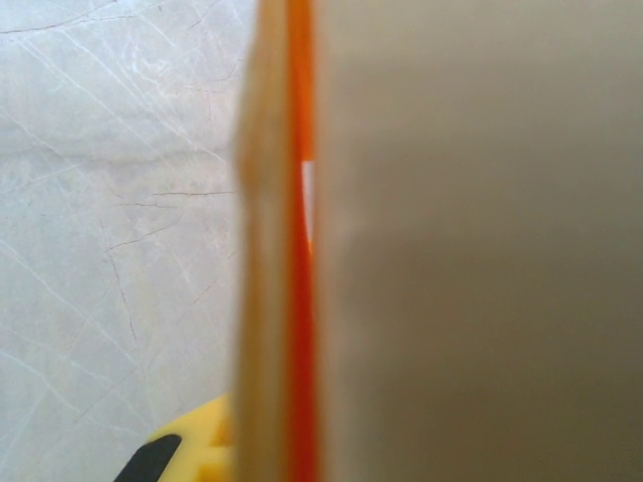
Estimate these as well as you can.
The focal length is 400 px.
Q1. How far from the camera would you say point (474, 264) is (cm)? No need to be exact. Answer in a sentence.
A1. The distance between the lens and point (474, 264) is 11 cm.

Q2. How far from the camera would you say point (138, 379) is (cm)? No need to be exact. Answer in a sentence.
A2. The distance between the lens and point (138, 379) is 10 cm.

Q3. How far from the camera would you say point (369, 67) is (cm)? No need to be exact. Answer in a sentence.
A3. The distance between the lens and point (369, 67) is 13 cm.

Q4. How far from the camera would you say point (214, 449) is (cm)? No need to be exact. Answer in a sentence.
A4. The distance between the lens and point (214, 449) is 6 cm.

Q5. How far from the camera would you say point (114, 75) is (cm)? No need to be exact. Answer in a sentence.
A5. The distance between the lens and point (114, 75) is 13 cm.

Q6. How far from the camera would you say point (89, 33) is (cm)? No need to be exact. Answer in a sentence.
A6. The distance between the lens and point (89, 33) is 13 cm.

